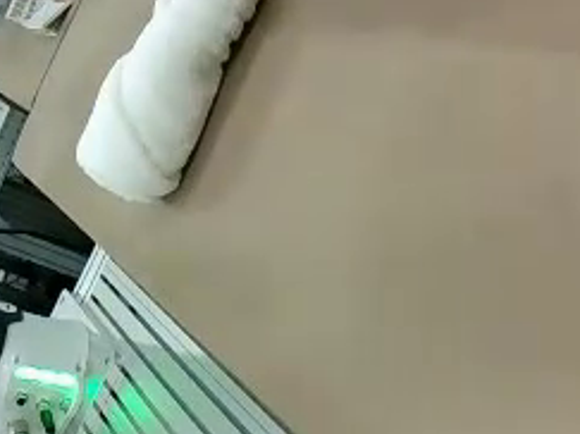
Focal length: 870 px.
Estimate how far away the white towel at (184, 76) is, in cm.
68.3
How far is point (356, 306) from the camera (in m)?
0.451
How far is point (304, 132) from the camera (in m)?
0.556
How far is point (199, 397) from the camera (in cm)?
82.8
